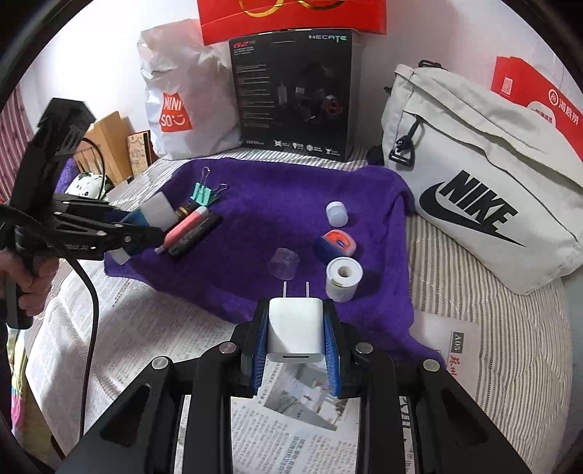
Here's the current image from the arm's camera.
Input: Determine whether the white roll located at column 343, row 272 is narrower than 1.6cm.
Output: No.
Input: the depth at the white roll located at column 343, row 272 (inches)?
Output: Approximately 7.5in.
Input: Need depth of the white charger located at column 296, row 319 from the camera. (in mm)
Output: Approximately 101mm.
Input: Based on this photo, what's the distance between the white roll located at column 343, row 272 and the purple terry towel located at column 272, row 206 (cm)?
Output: Approximately 14.3cm.
